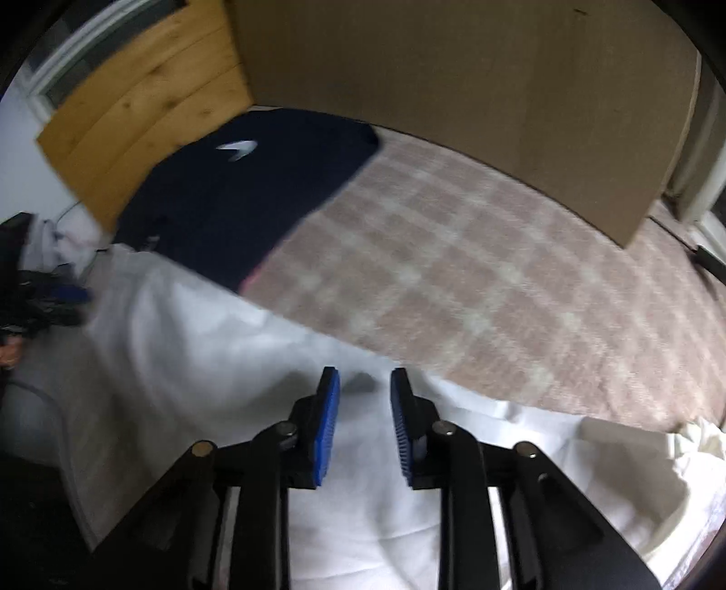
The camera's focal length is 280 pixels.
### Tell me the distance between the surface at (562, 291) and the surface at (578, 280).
16mm

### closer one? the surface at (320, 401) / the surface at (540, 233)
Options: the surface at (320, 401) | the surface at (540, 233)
the surface at (320, 401)

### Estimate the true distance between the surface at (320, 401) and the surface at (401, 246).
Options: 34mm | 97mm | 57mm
97mm

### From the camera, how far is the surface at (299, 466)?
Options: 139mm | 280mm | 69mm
69mm

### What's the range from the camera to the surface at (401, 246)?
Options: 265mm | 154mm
154mm

